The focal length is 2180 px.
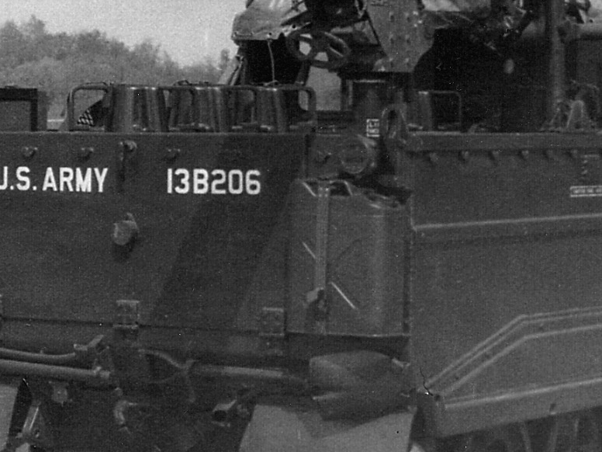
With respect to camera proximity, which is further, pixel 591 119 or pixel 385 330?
pixel 591 119

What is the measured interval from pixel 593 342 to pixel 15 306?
8.60ft

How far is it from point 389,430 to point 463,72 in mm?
2812

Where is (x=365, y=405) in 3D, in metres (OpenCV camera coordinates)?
(0.26, 0.71, 8.68)

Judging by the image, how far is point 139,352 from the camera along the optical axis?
9279 millimetres

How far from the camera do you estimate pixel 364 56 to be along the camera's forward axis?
376 inches

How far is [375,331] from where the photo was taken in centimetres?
857

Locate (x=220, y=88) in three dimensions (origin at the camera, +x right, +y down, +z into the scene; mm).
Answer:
(-352, -605, 9577)

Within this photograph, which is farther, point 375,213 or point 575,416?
point 575,416

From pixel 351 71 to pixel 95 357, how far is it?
1.69 meters

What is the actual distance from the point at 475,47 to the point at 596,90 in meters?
0.79

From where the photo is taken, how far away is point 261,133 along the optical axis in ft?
29.8

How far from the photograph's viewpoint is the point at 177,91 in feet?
31.5

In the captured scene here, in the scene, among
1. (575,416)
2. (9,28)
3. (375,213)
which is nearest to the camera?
(375,213)

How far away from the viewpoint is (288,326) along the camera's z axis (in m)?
8.89

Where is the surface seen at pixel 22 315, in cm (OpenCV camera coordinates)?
(-123, 40, 968)

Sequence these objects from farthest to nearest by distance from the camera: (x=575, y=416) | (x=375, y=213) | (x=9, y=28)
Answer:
1. (x=9, y=28)
2. (x=575, y=416)
3. (x=375, y=213)

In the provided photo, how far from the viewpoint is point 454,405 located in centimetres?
888

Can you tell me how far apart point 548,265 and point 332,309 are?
1.44 metres

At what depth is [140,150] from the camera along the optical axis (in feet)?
30.8

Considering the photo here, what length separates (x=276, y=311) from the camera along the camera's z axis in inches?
352

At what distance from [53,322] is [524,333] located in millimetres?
2067

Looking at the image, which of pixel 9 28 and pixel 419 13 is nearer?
pixel 419 13
